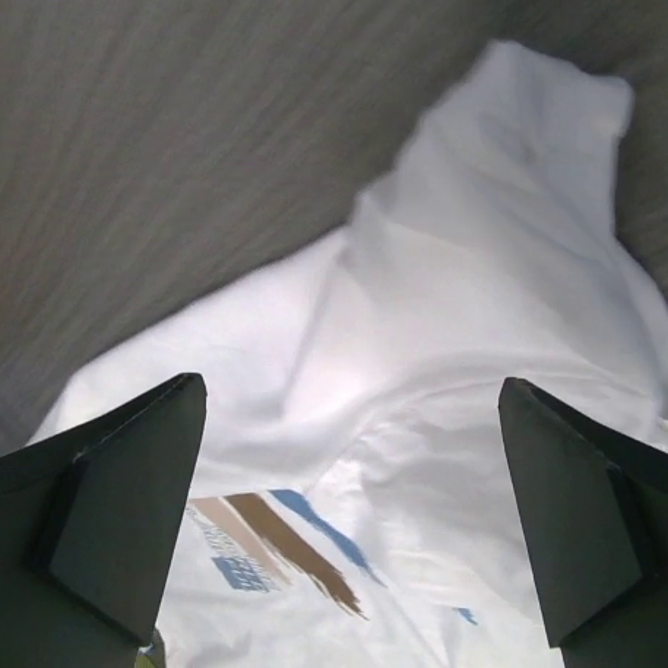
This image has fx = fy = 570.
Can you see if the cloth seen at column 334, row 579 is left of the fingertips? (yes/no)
yes
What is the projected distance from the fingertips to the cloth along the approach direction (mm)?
about 18 mm
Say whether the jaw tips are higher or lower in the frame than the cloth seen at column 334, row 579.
higher
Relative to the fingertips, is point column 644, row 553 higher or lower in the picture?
lower
